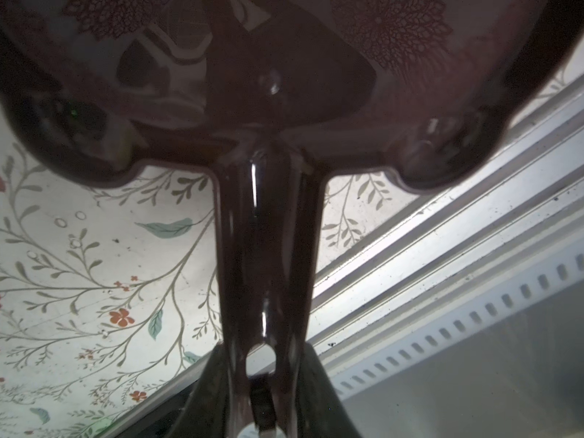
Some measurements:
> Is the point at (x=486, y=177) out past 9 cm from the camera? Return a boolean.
true
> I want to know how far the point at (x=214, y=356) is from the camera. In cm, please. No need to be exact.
approximately 7 cm
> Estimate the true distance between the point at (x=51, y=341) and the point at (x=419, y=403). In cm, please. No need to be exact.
approximately 32 cm
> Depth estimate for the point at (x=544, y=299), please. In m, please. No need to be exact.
approximately 0.20 m
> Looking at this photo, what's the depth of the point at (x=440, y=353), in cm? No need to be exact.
approximately 22 cm
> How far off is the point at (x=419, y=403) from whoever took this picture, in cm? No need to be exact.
approximately 26 cm
